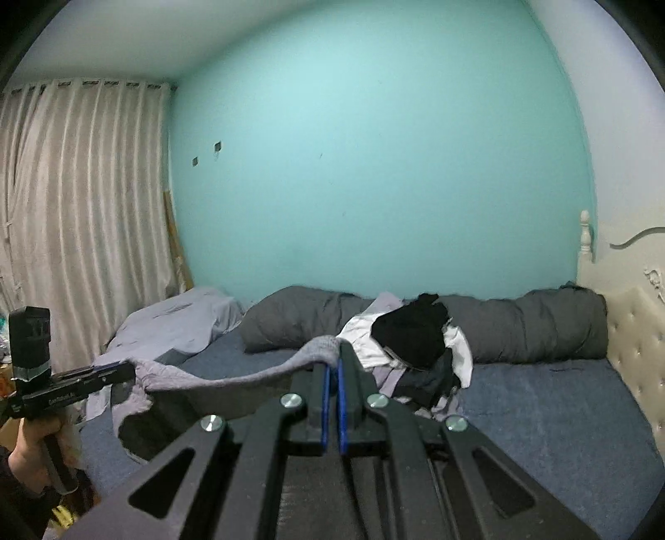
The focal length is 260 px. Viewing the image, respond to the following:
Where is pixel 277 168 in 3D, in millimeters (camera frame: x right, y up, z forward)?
(-303, 649, 1282)

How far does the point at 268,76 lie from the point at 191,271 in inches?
60.06

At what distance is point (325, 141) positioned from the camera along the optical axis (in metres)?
1.135

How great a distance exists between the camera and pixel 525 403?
1.892ft

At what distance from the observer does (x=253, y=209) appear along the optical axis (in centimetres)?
142.8

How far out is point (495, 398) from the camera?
0.648m

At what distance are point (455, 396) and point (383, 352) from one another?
281mm

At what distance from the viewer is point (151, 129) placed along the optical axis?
1353 millimetres

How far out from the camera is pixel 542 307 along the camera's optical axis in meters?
0.749

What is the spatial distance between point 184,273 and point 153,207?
584mm

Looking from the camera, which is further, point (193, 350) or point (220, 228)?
point (220, 228)

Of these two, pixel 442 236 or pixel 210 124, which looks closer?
pixel 442 236

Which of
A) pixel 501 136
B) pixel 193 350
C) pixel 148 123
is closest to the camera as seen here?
pixel 501 136

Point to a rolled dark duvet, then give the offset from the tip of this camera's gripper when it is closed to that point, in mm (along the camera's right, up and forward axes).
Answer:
[532,328], offset (736, -121, 597)

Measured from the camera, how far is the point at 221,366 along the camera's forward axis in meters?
1.047

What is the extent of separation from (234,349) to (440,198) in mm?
1200

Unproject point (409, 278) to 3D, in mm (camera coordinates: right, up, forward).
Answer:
(368, 38, 1196)

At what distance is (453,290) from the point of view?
1116mm
